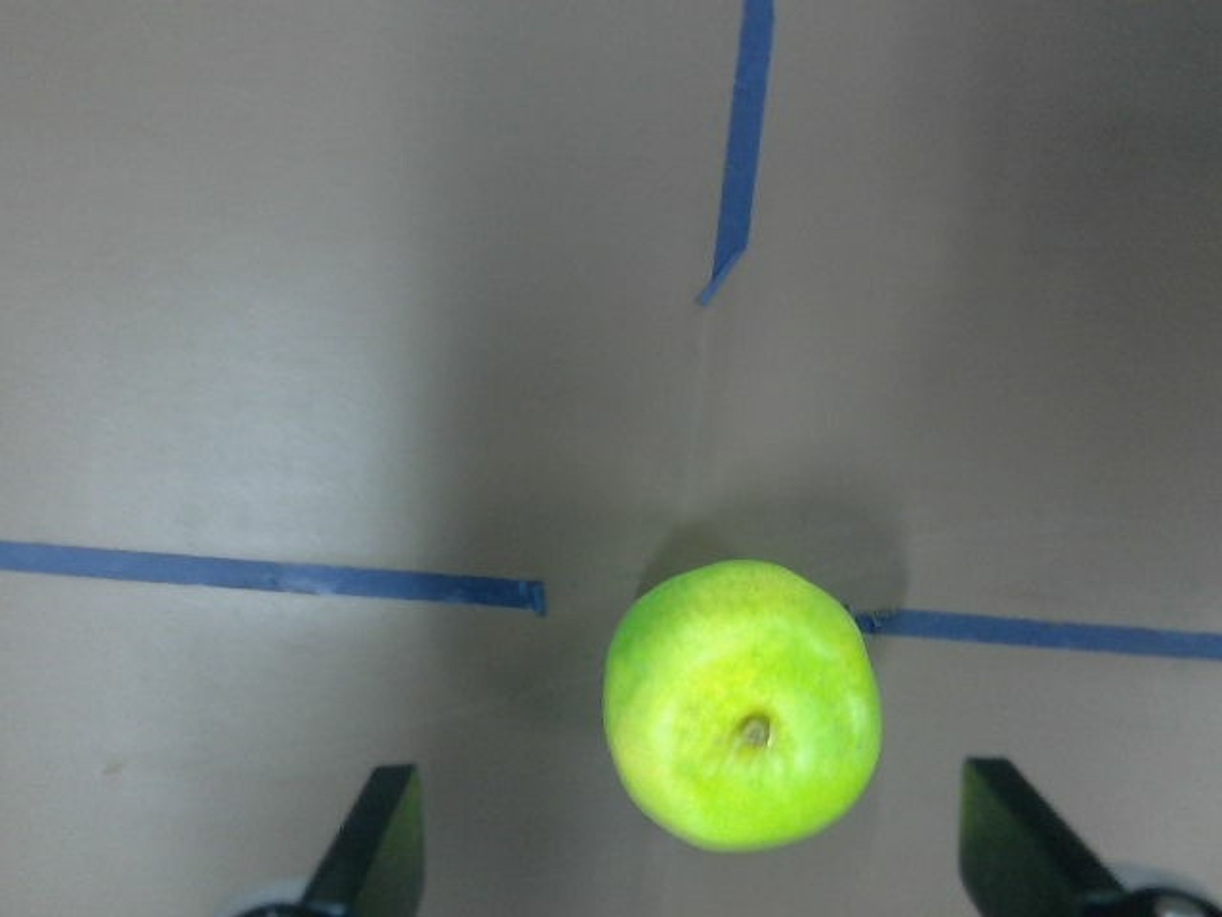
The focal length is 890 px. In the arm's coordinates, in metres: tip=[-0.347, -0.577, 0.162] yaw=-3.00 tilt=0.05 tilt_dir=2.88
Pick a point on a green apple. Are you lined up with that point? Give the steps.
Green apple: at (739, 692)
Going straight down, the gripper lands at: (646, 621)
Error right in the image ≈ 0.023 m
Error up in the image ≈ -0.013 m
Image right, in the arm's axes = (cos(yaw), sin(yaw)) = (cos(-3.00), sin(-3.00)) = (-0.990, -0.141)
Image up, in the arm's axes = (-sin(yaw), cos(yaw)) = (0.141, -0.990)
Move = error right × image right + error up × image up = 0.023 × (-0.990, -0.141) + (-0.013) × (0.141, -0.990) = (-0.025, 0.010) m
Target = tip + move = (-0.347, -0.577) + (-0.025, 0.010) = (-0.372, -0.567) m
Length of the move = √((-0.025)² + 0.010²) = 0.027 m
Lined up (within 0.02 m)? 0.027 ≥ 0.02, so no
